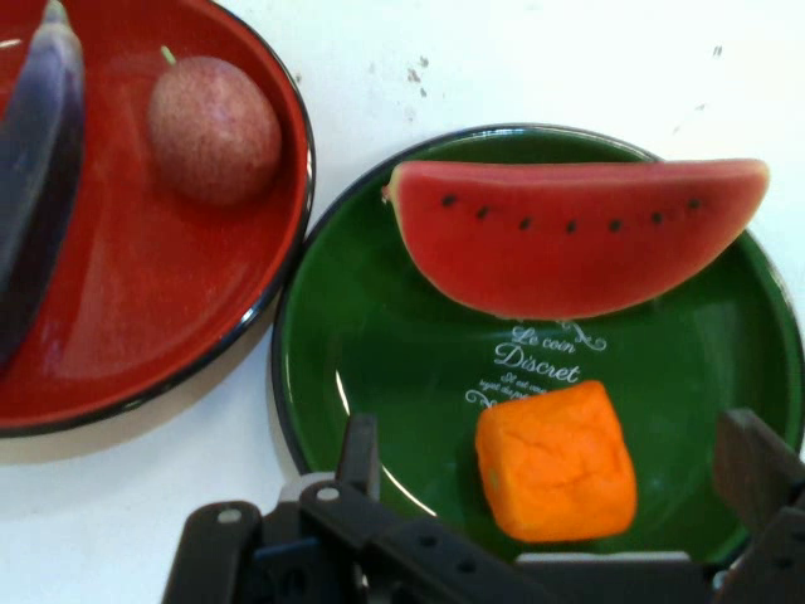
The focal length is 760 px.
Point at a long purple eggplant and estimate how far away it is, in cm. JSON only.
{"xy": [43, 118], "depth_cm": 35.5}
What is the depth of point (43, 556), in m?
0.32
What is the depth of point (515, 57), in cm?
41.8
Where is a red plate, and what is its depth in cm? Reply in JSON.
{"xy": [164, 277], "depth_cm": 36.2}
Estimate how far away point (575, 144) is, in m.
0.36
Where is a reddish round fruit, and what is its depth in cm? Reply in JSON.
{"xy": [214, 126], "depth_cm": 33.2}
